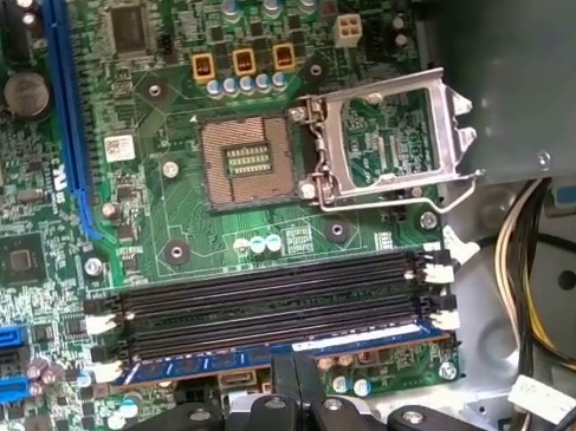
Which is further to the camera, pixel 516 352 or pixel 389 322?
pixel 516 352

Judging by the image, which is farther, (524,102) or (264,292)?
(264,292)

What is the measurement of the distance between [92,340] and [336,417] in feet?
0.465

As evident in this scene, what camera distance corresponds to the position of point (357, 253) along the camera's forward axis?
0.221 meters

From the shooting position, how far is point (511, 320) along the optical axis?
0.775 ft

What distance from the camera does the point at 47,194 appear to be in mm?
208

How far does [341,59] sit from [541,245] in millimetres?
135

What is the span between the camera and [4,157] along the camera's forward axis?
0.206 meters

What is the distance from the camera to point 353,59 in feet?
0.723

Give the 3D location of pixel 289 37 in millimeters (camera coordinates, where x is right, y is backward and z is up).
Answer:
(0, -218, 82)

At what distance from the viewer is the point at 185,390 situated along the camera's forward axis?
0.680 feet

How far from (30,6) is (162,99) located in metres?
0.068

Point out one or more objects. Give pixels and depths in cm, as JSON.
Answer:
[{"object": "motherboard", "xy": [176, 175], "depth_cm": 21.3}, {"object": "ram", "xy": [224, 360], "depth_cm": 19.5}]

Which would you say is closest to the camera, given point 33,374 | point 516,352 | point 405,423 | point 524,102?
point 405,423

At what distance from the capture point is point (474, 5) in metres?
0.188

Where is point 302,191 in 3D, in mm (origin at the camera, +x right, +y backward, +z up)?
(6, -217, 11)

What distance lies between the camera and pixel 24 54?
0.667 feet

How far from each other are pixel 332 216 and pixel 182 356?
93mm
